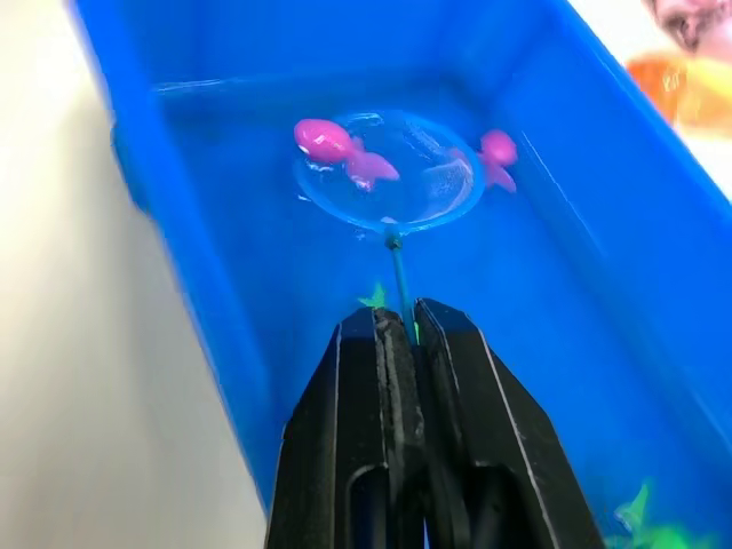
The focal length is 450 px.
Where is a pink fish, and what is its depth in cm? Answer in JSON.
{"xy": [323, 142], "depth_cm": 17.6}
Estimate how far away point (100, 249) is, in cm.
17.2
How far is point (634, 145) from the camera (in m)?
0.193
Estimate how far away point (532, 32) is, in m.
0.214
